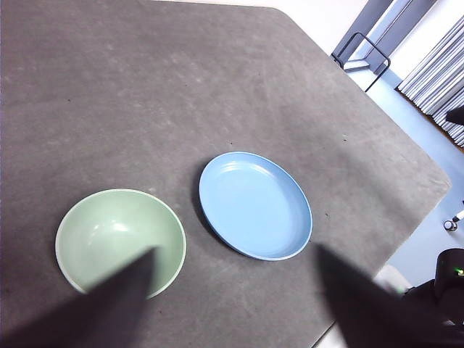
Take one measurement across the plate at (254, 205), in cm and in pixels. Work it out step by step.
Real size ≈ 19.9 cm
Opposite edges: (206, 164), (303, 249)
Apparent size = √((303 − 206)² + (249 − 164)²) = 129 px
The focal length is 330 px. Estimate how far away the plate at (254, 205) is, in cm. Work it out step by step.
Distance from the camera = focal length × real size / apparent size = 330 × 19.9 / 129 = 50.9 cm
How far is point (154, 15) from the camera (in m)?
0.767
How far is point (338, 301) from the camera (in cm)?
11.5
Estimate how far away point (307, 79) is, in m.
0.904
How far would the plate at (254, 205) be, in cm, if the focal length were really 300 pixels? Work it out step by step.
Distance from the camera = focal length × real size / apparent size = 300 × 19.9 / 129 = 46.3 cm
